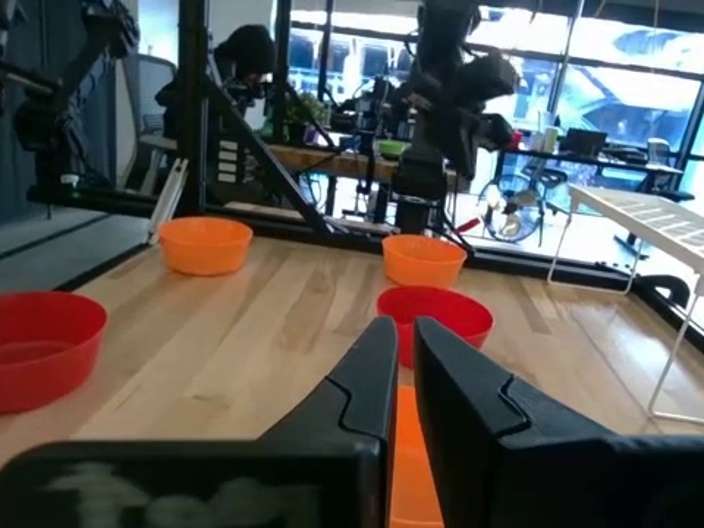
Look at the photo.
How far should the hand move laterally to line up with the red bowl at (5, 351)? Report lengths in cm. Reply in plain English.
The arm's lateral step to align the jaws with the red bowl at (5, 351) is 31 cm to the left.

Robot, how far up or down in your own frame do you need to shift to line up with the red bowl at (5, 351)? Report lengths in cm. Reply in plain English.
To line the gripper up with the red bowl at (5, 351) in its own frame, it must move 15 cm down.

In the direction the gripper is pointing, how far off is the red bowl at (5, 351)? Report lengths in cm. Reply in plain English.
The approach depth from the fingertips to the red bowl at (5, 351) is about 24 cm.

